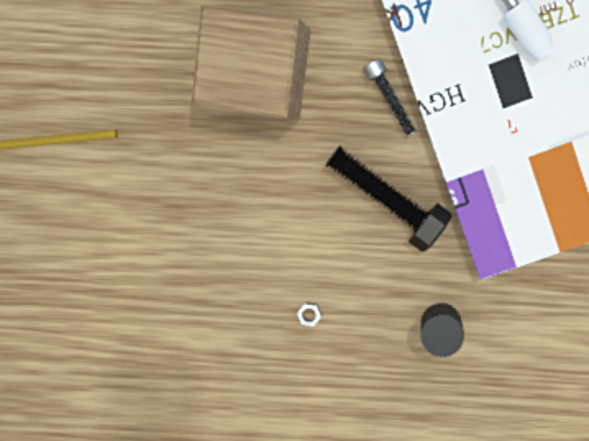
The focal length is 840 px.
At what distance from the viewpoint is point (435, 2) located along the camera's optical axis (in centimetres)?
35.4

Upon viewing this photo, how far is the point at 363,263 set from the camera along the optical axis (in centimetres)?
38.2

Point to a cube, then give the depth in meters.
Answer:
(250,63), 0.341 meters

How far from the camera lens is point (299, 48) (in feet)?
1.15

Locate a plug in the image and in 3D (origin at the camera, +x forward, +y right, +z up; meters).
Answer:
(525,23), at (0.337, 0.093, 0.079)

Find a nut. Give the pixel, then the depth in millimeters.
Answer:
(309, 322), 384 millimeters

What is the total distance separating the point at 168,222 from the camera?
1.291 feet

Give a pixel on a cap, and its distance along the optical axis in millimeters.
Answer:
(442, 330), 353 millimeters

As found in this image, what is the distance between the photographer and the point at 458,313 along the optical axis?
0.37 m

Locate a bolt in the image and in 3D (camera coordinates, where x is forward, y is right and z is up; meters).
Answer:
(392, 200), at (0.364, 0.043, 0.008)
